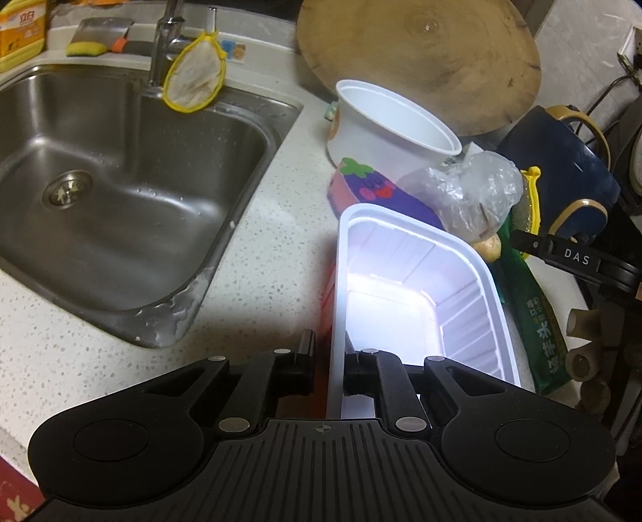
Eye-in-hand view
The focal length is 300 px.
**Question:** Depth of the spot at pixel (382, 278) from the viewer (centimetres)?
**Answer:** 21.8 centimetres

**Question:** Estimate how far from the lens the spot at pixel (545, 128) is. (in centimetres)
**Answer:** 30.0 centimetres

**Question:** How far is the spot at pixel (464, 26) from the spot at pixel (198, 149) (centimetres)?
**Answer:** 45.5 centimetres

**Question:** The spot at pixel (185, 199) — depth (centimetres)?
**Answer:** 46.4 centimetres

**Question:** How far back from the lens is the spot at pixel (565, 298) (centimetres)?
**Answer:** 35.2 centimetres

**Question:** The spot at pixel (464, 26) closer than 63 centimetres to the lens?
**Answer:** Yep

